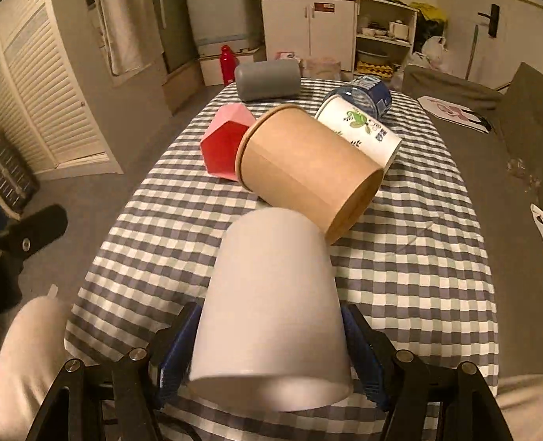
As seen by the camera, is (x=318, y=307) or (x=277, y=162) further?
(x=277, y=162)

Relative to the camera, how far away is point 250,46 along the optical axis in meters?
1.556

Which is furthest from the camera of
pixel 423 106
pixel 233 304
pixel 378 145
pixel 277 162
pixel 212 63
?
pixel 212 63

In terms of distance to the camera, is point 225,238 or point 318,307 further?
point 225,238

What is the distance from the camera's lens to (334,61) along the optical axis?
144.3cm

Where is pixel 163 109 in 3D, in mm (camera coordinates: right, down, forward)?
(-716, -757, 1388)

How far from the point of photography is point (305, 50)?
5.146 feet

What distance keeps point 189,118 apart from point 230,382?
163.8 centimetres

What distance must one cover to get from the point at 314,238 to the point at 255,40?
2086 mm

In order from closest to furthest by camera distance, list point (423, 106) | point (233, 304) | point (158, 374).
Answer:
1. point (158, 374)
2. point (233, 304)
3. point (423, 106)

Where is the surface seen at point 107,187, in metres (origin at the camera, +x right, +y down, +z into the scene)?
(-0.881, -0.199, 1.087)

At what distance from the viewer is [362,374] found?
7.3 centimetres

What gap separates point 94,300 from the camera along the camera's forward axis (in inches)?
6.70

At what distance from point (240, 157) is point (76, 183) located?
160.3 centimetres

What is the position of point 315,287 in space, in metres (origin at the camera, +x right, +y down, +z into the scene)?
(0.018, 0.027, 0.095)

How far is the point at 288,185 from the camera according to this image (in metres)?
0.160

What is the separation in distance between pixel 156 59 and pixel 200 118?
131.0 cm

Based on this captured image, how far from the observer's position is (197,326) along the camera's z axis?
0.093m

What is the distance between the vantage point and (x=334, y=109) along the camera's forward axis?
21.2 cm

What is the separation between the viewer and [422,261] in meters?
0.171

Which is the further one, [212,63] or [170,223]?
[212,63]

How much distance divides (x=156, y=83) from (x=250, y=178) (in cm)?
155.9

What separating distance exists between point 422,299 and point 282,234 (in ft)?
0.415
